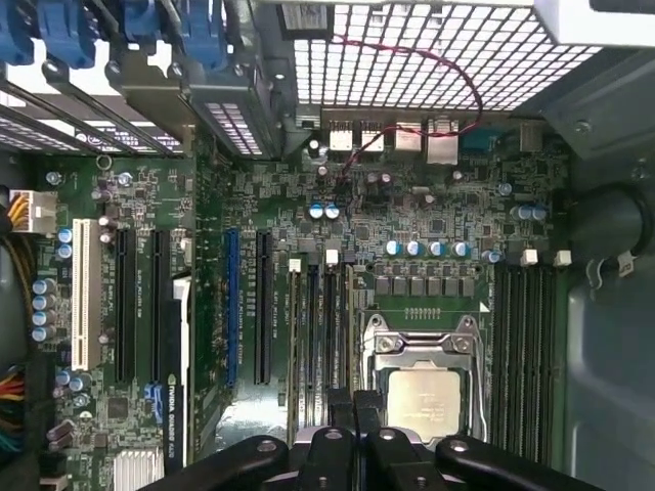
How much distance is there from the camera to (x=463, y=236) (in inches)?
9.73

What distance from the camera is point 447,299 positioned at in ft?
0.811

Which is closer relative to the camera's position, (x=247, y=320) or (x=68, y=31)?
(x=68, y=31)

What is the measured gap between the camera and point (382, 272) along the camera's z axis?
245 millimetres

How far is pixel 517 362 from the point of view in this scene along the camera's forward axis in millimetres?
246

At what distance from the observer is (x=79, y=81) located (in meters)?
0.137

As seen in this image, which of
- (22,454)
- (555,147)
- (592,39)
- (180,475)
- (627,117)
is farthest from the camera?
(555,147)

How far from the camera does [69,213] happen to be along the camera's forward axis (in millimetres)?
239

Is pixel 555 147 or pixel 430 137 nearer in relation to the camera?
pixel 430 137

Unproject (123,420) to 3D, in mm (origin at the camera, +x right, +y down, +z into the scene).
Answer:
(-121, 102, 241)

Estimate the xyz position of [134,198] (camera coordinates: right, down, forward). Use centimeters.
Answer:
(-11.4, -3.1, 24.1)

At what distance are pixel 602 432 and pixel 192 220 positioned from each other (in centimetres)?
24.4

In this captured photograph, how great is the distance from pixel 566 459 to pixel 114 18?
316 mm

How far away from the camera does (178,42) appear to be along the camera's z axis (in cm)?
12.8

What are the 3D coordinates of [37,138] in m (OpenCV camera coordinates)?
(-0.145, -0.057, 0.201)

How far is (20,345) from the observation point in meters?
0.229

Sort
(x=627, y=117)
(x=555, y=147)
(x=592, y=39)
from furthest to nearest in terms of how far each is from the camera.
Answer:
(x=555, y=147) > (x=627, y=117) > (x=592, y=39)

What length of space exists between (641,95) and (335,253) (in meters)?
0.148

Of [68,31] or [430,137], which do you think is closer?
[68,31]

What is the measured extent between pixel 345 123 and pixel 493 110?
78mm

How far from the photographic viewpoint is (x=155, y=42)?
0.426 feet

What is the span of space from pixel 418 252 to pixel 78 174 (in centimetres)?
20.8

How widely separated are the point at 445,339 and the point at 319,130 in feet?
0.475
